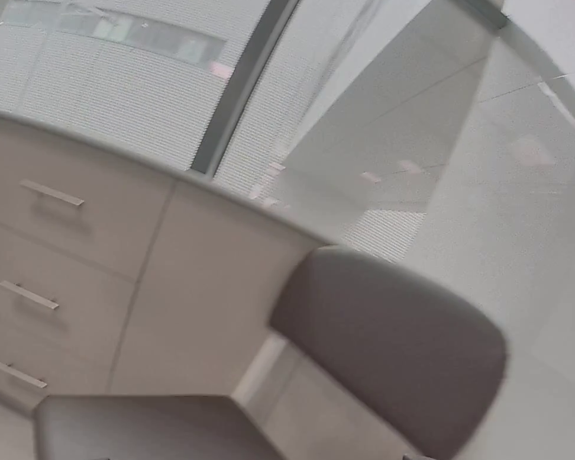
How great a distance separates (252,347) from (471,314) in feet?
1.37

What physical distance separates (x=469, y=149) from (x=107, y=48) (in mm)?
1344

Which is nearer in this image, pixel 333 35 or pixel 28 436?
pixel 28 436

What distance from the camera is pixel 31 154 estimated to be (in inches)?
19.77

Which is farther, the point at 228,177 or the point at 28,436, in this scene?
the point at 228,177

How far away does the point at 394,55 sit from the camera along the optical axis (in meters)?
1.12

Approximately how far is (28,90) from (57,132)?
0.77 meters

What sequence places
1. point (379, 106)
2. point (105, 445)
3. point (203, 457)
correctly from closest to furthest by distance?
point (105, 445) < point (203, 457) < point (379, 106)

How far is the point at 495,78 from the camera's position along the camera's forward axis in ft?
3.61

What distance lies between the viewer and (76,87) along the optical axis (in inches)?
37.07

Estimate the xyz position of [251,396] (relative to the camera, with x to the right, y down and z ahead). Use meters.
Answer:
(-0.068, 0.325, 0.541)

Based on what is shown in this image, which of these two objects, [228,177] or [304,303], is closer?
[304,303]

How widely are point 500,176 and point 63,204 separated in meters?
1.16

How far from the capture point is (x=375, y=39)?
43.04 inches

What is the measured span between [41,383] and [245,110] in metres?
1.00

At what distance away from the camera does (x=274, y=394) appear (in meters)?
0.61

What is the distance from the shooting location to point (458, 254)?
0.92 m

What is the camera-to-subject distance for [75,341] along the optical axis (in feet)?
1.78

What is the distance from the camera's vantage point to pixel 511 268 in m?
0.69

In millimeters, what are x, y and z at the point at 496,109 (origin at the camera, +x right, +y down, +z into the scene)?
(759, -469, 1021)

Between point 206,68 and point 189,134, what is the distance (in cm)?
23.2

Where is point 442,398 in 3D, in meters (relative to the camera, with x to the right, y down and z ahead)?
(0.201, 0.198, 0.325)

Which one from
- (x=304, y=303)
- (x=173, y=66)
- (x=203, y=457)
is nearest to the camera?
(x=203, y=457)
